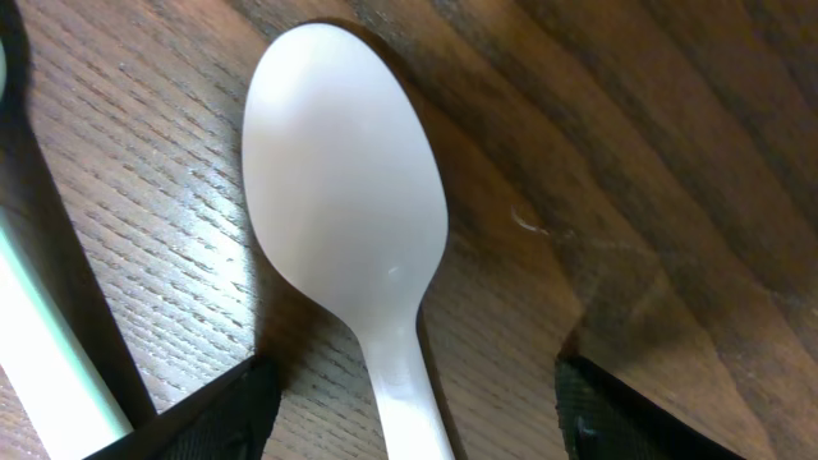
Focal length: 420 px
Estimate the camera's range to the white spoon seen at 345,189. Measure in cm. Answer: 7.5 centimetres
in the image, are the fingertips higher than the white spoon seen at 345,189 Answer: No
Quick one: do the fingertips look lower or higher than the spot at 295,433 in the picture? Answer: Higher
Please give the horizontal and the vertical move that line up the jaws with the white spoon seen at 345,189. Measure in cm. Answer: Left 1.1 centimetres, then up 4.6 centimetres
